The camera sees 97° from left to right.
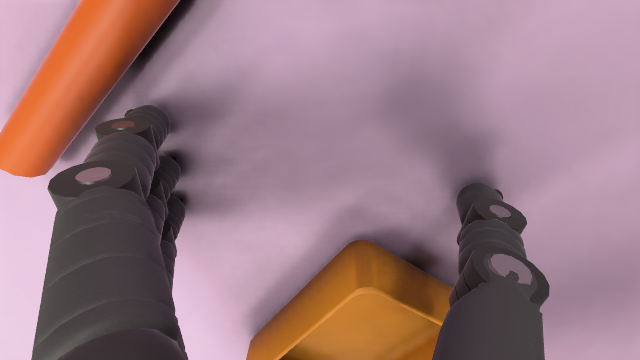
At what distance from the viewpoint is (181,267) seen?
173 mm

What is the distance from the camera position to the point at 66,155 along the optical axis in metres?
0.135

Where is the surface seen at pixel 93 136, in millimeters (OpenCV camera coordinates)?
(-102, -20, 130)

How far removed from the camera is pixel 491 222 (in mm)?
106

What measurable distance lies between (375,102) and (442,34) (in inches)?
1.32

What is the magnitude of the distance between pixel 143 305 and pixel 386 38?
4.28 inches

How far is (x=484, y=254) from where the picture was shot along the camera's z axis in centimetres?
9.0

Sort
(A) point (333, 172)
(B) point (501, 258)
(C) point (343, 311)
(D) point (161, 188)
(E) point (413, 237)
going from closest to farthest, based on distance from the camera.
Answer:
(B) point (501, 258)
(D) point (161, 188)
(A) point (333, 172)
(E) point (413, 237)
(C) point (343, 311)

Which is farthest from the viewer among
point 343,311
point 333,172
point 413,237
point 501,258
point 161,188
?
point 343,311

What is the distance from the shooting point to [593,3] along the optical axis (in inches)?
3.93

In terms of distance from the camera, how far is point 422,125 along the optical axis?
124 mm

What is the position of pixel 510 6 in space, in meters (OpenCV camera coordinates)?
(0.067, -0.061, 0.101)

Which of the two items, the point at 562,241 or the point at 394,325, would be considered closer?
the point at 562,241

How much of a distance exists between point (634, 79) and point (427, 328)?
17.0 centimetres

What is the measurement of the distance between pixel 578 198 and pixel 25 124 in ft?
0.791

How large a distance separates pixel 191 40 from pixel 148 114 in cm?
3.2

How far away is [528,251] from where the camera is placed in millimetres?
160

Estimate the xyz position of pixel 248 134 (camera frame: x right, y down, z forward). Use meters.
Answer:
(-0.032, -0.020, 0.128)

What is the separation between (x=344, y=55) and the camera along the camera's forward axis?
0.110 meters

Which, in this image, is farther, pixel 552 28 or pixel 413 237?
pixel 413 237

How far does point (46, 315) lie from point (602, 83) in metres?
0.177

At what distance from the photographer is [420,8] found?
102 millimetres

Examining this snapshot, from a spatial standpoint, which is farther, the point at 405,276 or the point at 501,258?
the point at 405,276
